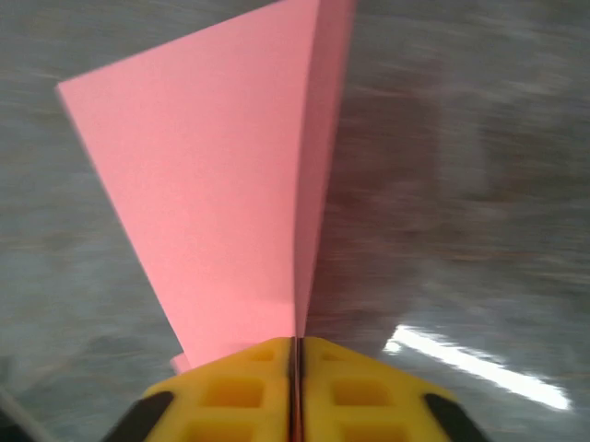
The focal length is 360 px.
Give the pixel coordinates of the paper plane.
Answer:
(222,184)

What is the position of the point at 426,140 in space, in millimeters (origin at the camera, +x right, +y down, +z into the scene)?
(40, -25, 114)

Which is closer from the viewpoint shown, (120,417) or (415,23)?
(415,23)

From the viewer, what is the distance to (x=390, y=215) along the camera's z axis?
0.407 feet

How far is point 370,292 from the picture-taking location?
0.439 ft

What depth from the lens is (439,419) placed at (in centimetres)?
5.6

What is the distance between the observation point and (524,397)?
0.113 m

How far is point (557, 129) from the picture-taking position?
9.6 cm

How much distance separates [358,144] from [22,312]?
33.0 cm

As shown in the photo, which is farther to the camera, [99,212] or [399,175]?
[99,212]

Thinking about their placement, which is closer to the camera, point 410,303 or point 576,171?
point 576,171

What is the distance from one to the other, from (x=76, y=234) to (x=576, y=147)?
0.262m

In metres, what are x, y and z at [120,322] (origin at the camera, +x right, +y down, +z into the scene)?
(-0.113, 0.067, 0.227)

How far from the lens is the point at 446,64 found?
10.6cm

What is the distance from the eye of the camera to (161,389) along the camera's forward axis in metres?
0.065

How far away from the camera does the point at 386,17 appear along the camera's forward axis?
4.42 inches

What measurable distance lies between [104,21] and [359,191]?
159 millimetres
